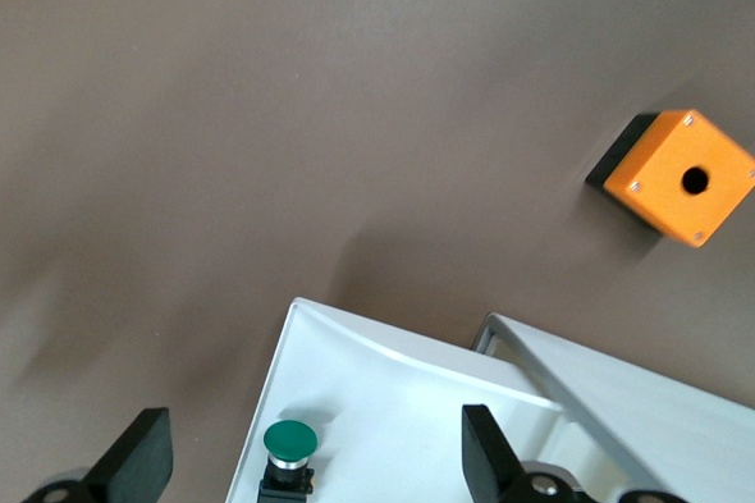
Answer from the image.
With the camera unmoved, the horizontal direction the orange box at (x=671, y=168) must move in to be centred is left.
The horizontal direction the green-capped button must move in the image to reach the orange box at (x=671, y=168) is right.
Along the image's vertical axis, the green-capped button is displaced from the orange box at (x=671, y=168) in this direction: down.
